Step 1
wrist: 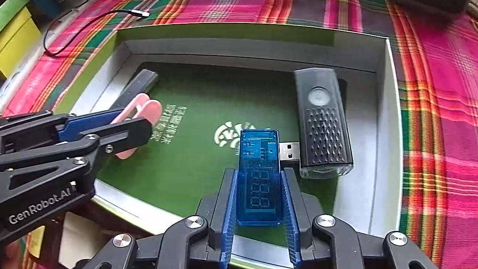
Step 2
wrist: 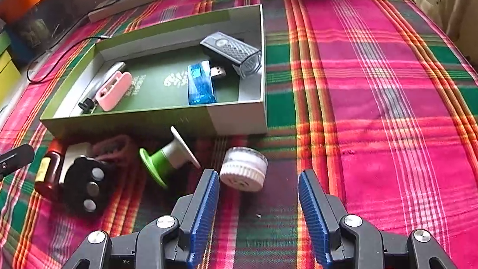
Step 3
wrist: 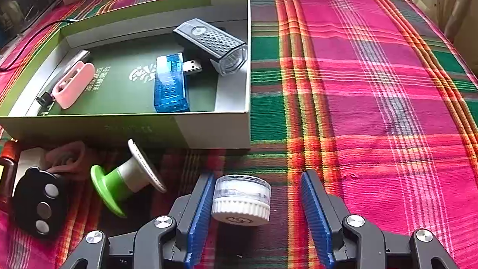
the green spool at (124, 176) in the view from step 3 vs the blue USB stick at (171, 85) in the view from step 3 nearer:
The green spool.
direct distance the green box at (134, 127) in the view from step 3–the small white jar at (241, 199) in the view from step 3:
0.07 m.
